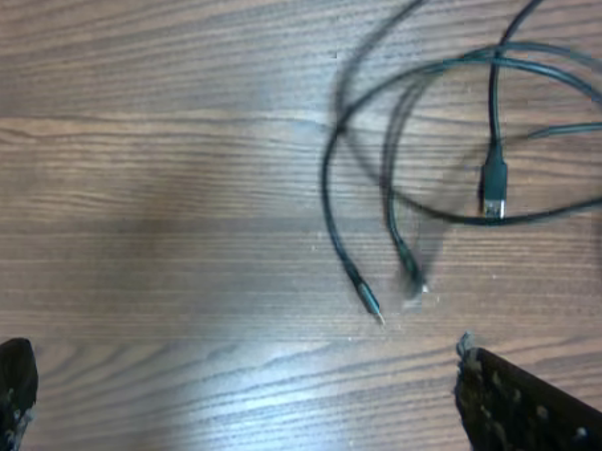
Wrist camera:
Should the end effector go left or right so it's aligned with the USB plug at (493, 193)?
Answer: Looks like right.
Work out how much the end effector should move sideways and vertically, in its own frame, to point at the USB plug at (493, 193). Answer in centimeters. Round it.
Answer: Move the gripper 16cm to the right and 4cm down.
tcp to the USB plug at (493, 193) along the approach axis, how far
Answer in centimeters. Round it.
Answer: 20cm or so.
